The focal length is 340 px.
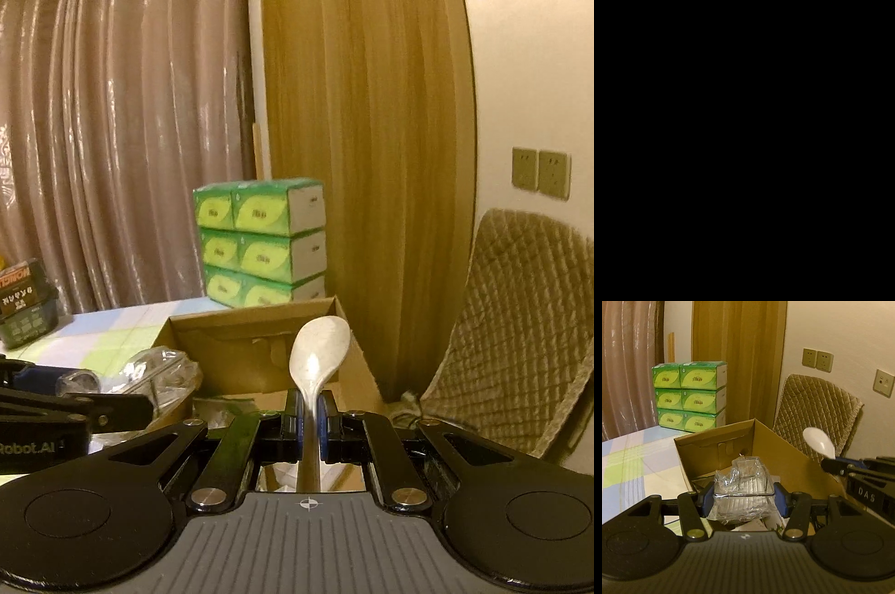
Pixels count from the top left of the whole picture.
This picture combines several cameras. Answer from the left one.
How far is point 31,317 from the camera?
1.998 ft

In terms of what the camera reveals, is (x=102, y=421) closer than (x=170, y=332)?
Yes

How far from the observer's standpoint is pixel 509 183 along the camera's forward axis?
62.6cm

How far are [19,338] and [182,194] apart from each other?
1.00 m

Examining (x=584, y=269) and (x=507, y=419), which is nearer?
(x=584, y=269)

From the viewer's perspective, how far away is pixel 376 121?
66.5 cm

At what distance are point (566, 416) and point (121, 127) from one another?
69.79 inches

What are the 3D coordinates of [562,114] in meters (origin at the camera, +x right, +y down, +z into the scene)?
(0.487, -0.349, 0.421)

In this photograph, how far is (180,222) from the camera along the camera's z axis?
147.3cm

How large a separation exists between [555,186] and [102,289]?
1.74 meters

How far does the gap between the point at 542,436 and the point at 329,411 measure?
1.909ft

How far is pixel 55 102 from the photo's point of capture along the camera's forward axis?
1093mm

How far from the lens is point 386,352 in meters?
0.90

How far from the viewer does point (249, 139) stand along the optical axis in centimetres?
137.8

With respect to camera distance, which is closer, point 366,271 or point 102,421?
point 102,421

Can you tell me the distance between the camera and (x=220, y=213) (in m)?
0.62

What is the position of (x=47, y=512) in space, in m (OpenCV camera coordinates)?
(-0.046, 0.038, 0.040)
